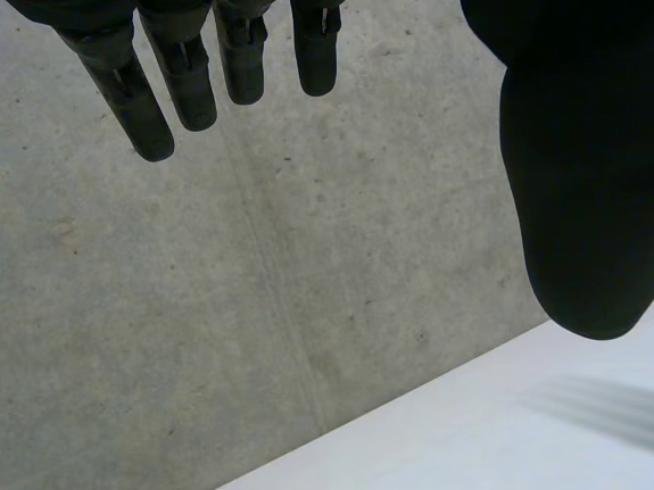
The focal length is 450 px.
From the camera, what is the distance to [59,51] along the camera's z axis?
59.5cm

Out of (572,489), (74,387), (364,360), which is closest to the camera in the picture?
(572,489)

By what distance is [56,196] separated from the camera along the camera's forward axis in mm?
582

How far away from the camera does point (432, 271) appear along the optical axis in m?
0.78

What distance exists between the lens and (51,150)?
58.4 centimetres

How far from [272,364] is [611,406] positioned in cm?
44.3

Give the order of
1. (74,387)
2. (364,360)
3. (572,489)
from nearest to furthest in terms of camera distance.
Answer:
(572,489)
(74,387)
(364,360)

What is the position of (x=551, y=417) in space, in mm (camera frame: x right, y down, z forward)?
(269, 208, 526)

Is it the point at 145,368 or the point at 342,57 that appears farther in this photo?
the point at 342,57

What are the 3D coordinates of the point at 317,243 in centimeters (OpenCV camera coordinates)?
(-1.4, -0.2, 71.0)

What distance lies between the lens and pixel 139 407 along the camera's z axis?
0.60 meters

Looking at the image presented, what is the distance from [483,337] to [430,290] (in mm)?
143

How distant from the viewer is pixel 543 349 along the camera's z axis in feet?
2.41

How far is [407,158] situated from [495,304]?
12.45 inches

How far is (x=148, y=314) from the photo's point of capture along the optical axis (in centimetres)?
61.2

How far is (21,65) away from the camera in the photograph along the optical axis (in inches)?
22.77

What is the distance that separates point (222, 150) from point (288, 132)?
4.28 inches

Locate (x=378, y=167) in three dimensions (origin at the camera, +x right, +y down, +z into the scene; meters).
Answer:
(0.087, -0.131, 0.758)

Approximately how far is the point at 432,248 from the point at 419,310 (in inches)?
4.44

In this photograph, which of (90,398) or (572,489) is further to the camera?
(90,398)

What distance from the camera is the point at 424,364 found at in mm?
762

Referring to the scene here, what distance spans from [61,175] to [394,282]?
51.4 cm
